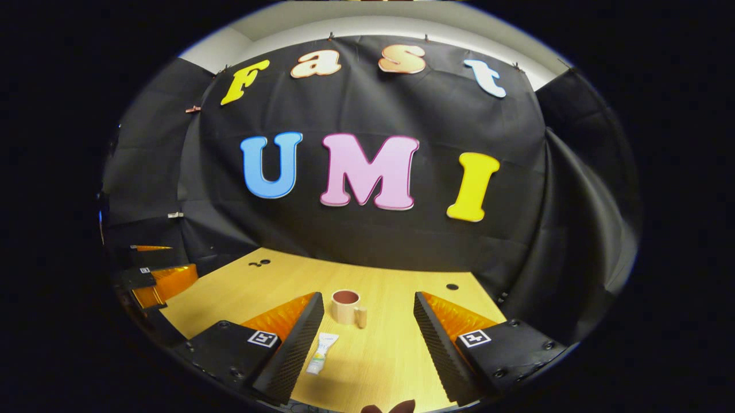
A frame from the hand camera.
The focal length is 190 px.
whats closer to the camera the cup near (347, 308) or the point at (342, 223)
the cup near (347, 308)

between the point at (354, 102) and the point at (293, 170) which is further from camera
the point at (293, 170)

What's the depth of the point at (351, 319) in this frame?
41.3 cm

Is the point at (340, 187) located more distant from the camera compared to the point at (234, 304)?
yes

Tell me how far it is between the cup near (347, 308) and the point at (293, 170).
58.9 cm

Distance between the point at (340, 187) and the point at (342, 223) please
16.6 cm

